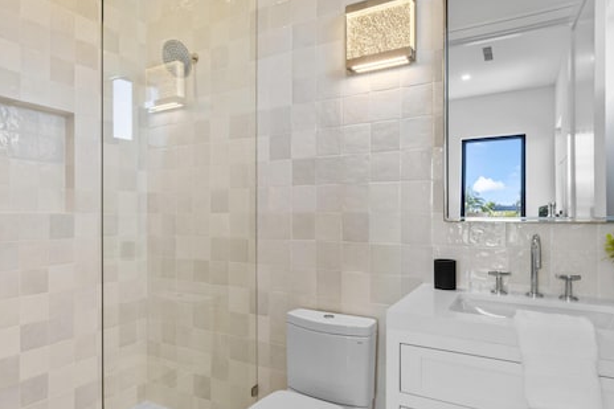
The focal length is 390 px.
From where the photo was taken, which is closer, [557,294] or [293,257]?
[557,294]

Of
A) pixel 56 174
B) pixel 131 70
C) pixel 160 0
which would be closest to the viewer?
pixel 131 70

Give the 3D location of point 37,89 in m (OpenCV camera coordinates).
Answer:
(-1.27, -0.54, 1.77)

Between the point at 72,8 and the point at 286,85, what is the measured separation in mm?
1152

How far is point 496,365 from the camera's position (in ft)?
3.37

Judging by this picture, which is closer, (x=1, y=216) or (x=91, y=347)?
(x=1, y=216)

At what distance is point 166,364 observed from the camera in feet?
4.98

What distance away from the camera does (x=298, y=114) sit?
6.04 ft

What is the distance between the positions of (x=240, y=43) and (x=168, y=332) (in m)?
1.37

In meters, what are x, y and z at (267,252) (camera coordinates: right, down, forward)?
(-0.20, 0.24, 1.89)

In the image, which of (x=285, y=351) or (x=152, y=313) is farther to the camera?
(x=285, y=351)

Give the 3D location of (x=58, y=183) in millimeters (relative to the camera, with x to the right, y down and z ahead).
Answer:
(-1253, -105, 1890)

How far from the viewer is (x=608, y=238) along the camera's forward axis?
49.9 inches

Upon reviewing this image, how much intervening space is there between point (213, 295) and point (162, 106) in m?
0.85

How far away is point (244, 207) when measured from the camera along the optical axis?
188cm

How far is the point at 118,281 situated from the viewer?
131 centimetres

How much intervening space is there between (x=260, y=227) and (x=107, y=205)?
0.80 metres

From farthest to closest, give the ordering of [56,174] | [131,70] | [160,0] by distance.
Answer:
[56,174], [160,0], [131,70]

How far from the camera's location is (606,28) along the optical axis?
53.7 inches

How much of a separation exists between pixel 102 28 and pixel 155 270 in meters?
0.87

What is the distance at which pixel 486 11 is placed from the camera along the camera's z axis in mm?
1511

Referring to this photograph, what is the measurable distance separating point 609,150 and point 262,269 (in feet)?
4.65

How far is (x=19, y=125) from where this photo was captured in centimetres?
175
